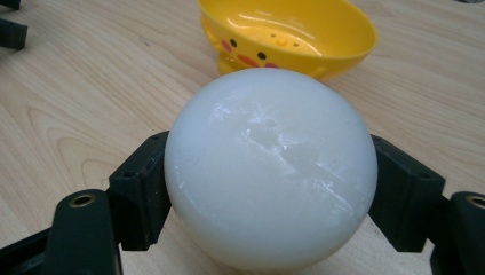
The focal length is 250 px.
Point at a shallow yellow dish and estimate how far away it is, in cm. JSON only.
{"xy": [307, 37], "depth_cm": 19.9}
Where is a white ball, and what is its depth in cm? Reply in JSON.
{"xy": [271, 163], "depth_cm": 6.7}
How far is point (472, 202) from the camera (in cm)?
6.2
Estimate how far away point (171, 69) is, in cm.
21.4
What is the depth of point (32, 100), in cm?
19.8
